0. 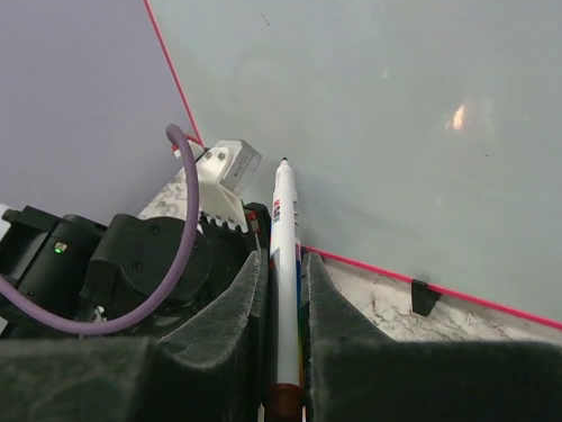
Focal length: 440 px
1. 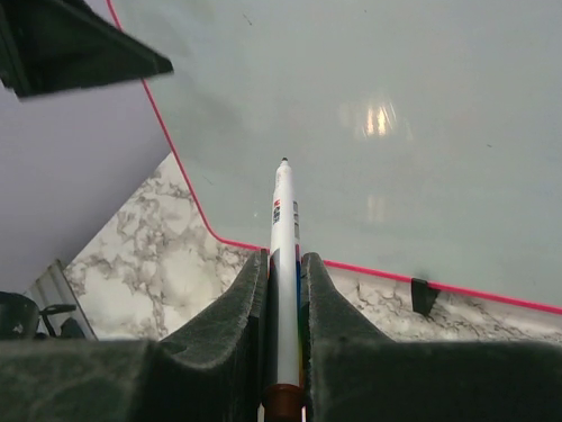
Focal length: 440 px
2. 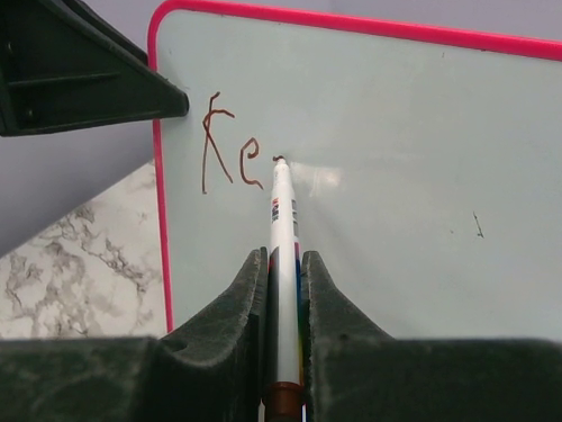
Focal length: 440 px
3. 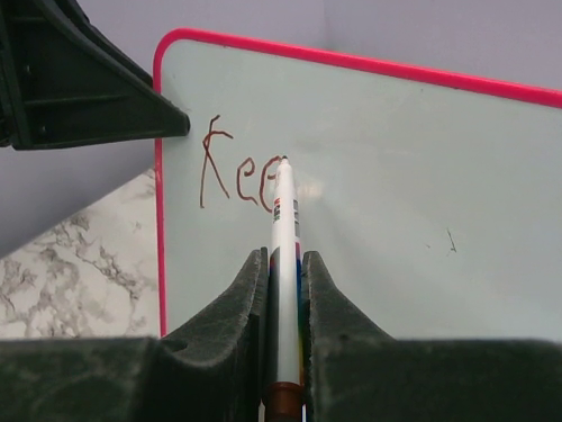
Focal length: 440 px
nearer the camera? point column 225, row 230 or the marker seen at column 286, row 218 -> the marker seen at column 286, row 218
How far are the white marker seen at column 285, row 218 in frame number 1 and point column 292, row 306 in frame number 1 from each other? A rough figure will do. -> 5 centimetres
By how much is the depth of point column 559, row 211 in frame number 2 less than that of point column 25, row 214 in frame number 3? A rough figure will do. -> 44 centimetres
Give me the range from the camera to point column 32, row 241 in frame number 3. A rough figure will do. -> 57 centimetres
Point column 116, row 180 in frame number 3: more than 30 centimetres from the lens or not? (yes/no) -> yes
